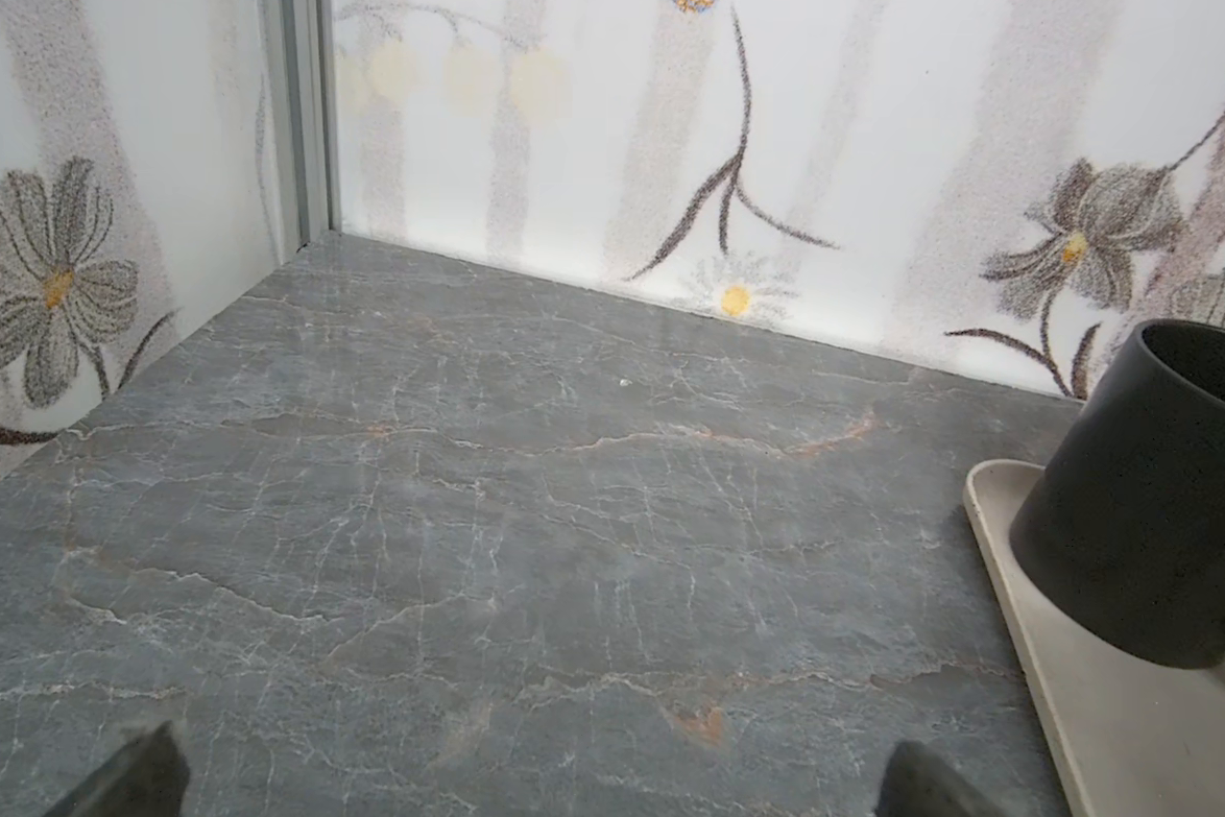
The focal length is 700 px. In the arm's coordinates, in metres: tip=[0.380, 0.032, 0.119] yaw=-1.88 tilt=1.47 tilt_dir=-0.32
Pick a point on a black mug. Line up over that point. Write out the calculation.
Black mug: at (1196, 510)
Where the gripper would land: below the picture
Offset right in the picture ≈ 0.234 m
Offset up in the picture ≈ 0.121 m
Picture right, in the arm's axes = (cos(yaw), sin(yaw)) = (cos(-1.88), sin(-1.88)) = (-0.304, -0.953)
Picture up, in the arm's axes = (-sin(yaw), cos(yaw)) = (0.953, -0.304)
Move = offset right × picture right + offset up × picture up = 0.234 × (-0.304, -0.953) + 0.121 × (0.953, -0.304) = (0.044, -0.260) m
Target = tip + move = (0.380, 0.032) + (0.044, -0.260) = (0.424, -0.228) m
Distance to move = √(0.044² + (-0.260)²) = 0.264 m
Lined up already (within 0.02 m)? 0.264 ≥ 0.02, so no
